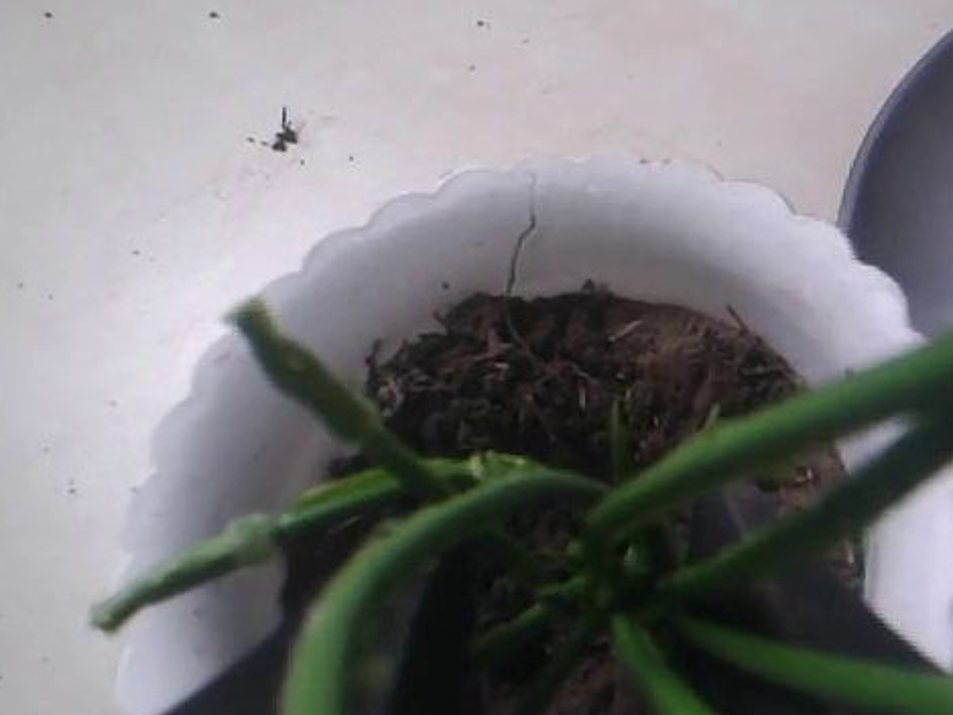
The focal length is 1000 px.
Is the white pot near (661, 232) still farther away than 2.6 centimeters along the line the tool tip is pointing? Reply YES or NO.
Answer: YES
Across and up/down, how far is the soil near (517, 378) from where the TCP is pointing (centimeters)? A rough figure will do.
Answer: 1 centimeter to the left, 0 centimeters up
Along the approach axis only, how far from the fingertips to the soil near (517, 378) (centimeters)? A rough figure will do.
Answer: 4 centimeters
Left or right of the gripper: the white pot near (661, 232)?
Answer: right
The white pot near (661, 232): does the gripper go up or down in its camera picture to point straight at it?
Answer: up
